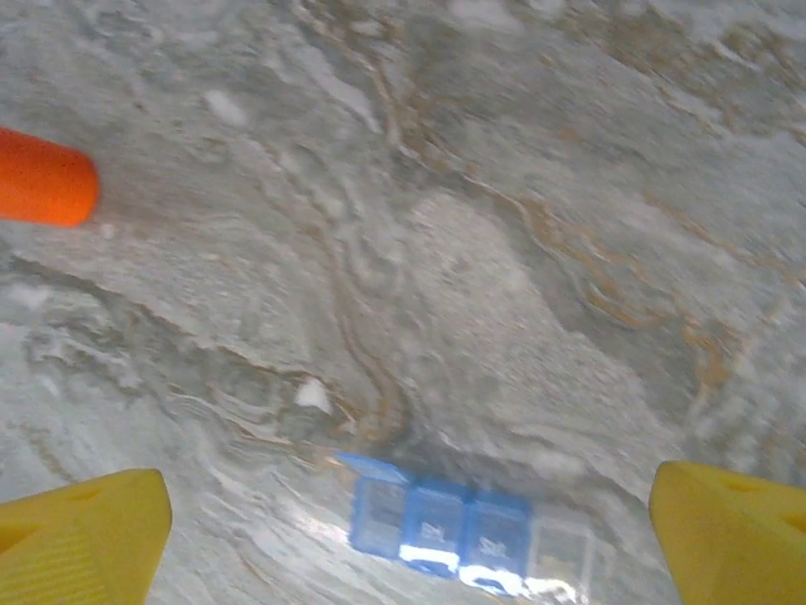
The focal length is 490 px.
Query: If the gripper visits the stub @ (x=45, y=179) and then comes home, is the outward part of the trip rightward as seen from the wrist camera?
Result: no
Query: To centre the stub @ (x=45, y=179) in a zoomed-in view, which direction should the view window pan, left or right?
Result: left
